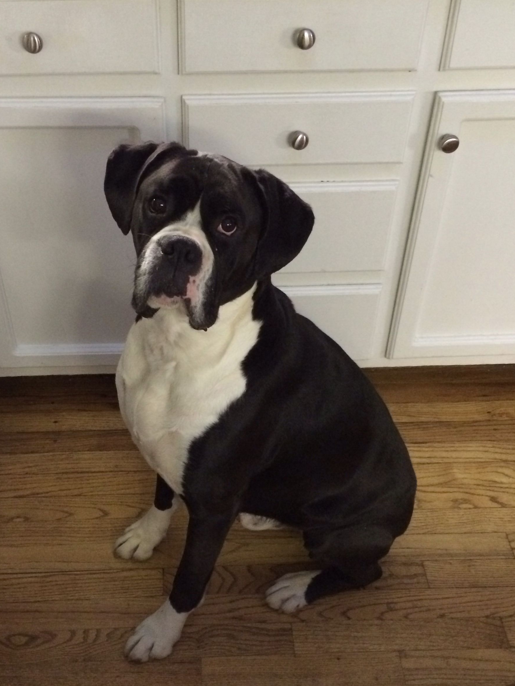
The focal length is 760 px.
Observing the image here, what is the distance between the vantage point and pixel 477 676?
1.40 m

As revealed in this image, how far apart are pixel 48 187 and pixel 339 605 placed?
1.00 metres

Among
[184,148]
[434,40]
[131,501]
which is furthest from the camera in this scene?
[131,501]

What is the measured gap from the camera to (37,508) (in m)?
1.63

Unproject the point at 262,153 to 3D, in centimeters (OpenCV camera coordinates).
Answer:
(1, -36, 148)

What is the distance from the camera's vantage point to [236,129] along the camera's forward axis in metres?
1.45

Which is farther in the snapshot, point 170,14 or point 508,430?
point 508,430

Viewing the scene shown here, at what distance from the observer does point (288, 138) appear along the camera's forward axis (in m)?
1.46

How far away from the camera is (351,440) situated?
131cm

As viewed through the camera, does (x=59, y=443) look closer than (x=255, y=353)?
No

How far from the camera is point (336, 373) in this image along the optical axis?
129 centimetres

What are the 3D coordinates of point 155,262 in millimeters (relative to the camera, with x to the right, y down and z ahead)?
(-138, -108, 1030)

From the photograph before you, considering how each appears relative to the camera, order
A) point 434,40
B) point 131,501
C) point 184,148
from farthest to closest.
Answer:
point 131,501 → point 434,40 → point 184,148

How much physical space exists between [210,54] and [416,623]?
1.13 meters

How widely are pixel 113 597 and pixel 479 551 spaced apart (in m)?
0.77

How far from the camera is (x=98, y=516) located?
162 centimetres

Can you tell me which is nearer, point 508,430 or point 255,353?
point 255,353

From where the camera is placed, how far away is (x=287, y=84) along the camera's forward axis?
1.42 m

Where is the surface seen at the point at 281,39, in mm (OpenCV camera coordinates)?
(41, -524, 1355)

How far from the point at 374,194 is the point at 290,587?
800mm

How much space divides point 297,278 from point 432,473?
0.56 m

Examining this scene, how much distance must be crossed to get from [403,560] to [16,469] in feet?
2.89

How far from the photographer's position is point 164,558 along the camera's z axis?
154 cm
